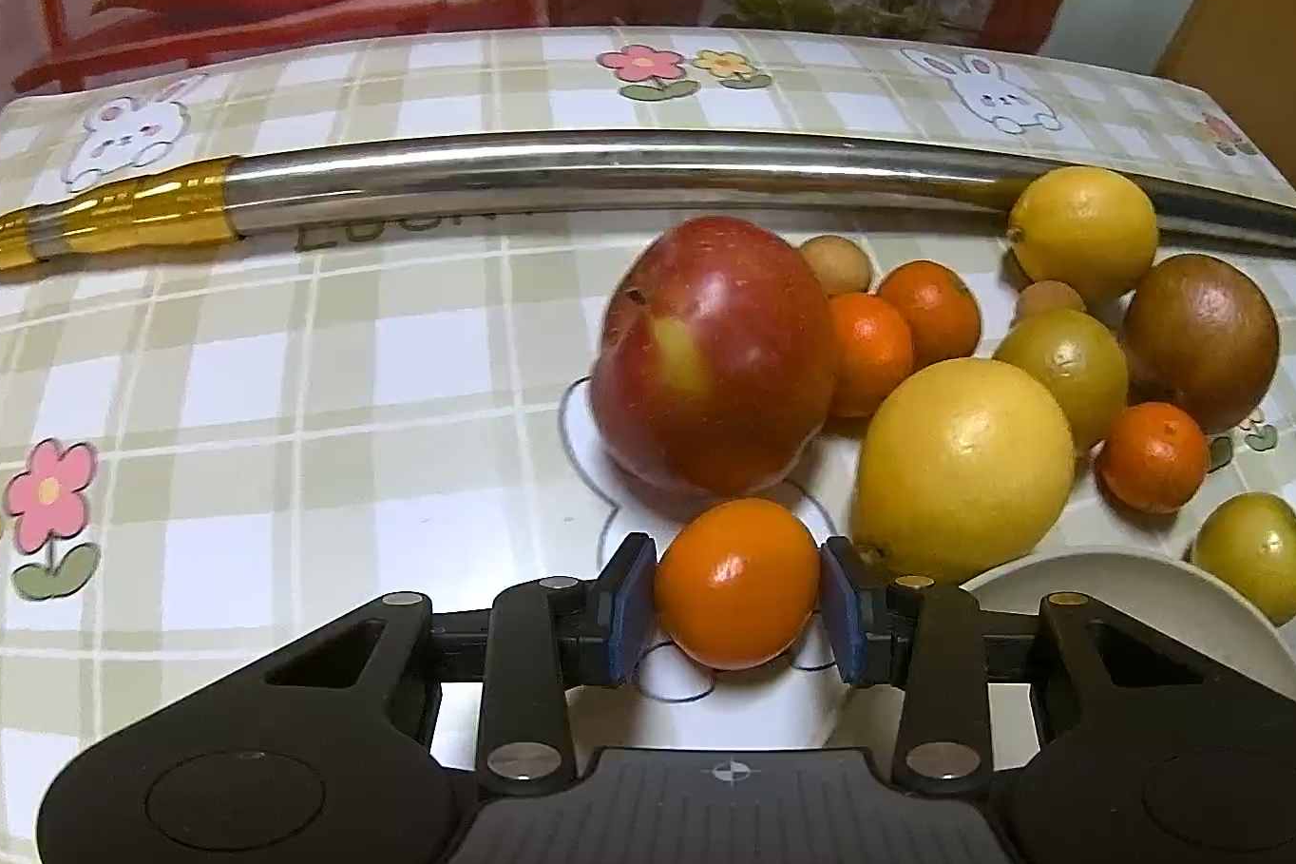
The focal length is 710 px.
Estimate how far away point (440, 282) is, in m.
0.21
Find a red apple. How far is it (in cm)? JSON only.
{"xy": [716, 361], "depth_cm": 15.2}
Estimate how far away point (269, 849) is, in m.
0.04
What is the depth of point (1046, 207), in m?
0.24
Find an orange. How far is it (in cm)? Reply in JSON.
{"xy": [737, 580], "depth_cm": 13.8}
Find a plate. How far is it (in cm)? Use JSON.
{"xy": [1165, 593], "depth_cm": 17.1}
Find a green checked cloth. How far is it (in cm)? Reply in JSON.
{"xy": [320, 421], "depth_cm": 17.5}
